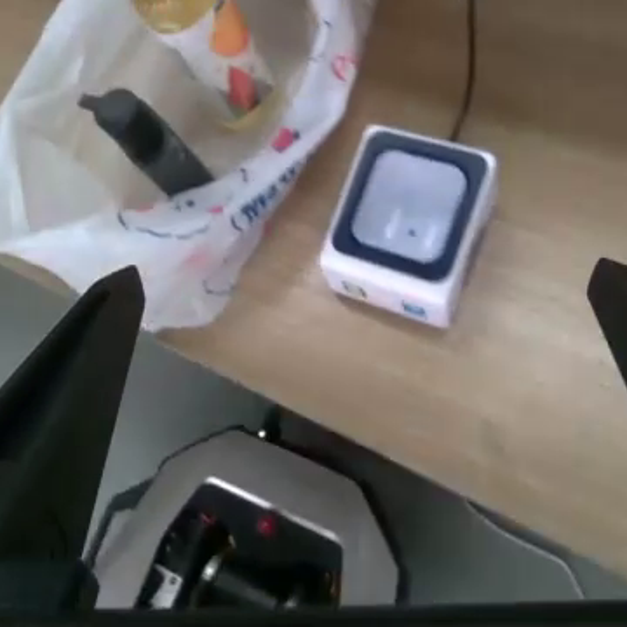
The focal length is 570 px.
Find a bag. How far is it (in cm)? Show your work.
Pixel: (60, 194)
Edge pixels: (33, 51), (293, 181)
Span in the image = √((293 − 33)² + (181 − 51)²) = 291 px
Real span ≈ 20.7 cm
Depth = focal length × real span / span in the image = 570 × 20.7 / 291 = 40.5 cm
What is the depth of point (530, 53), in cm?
45.2
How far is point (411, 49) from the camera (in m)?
0.478
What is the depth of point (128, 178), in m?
0.475
